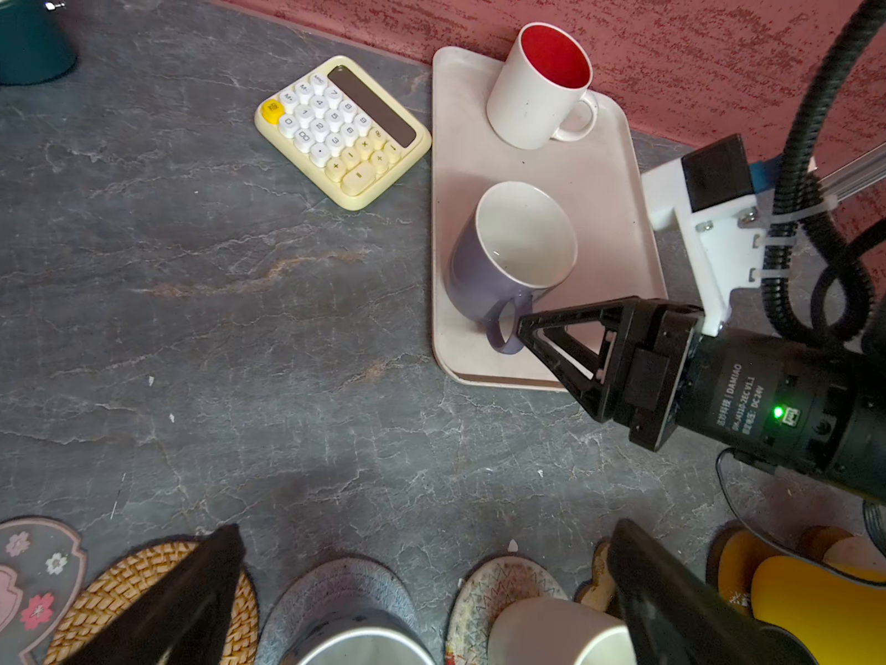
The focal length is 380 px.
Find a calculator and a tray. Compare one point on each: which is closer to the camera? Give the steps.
Calculator: at (331, 121), depth ≈ 34.8 cm
Tray: at (586, 172), depth ≈ 45.7 cm
Depths: 34.8 < 45.7
Closer: calculator
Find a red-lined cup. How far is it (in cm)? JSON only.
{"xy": [557, 67], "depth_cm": 40.7}
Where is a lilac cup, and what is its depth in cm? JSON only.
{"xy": [483, 285], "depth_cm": 28.9}
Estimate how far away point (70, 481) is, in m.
0.232
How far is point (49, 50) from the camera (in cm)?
29.4
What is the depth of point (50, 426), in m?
0.238
